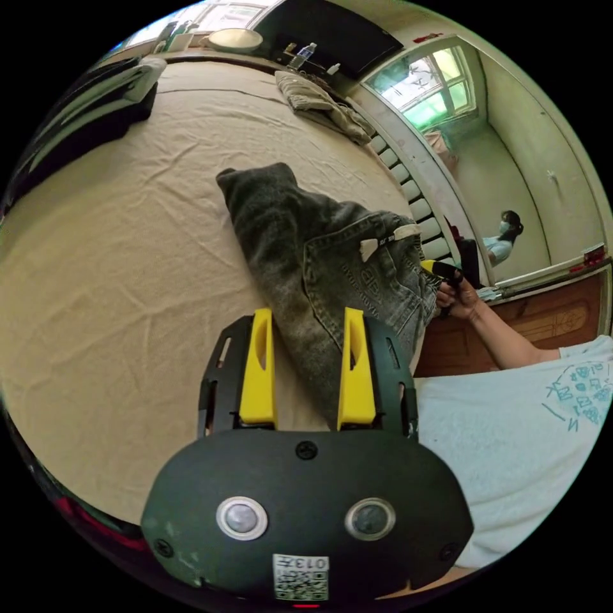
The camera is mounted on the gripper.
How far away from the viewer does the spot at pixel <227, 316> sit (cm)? 17.8
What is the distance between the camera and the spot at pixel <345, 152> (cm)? 46.5
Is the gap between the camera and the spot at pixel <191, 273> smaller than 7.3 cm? nope
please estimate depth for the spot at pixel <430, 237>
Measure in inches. 41.7
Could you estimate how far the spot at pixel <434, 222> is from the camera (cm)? 99.5
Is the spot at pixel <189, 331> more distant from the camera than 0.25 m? nope
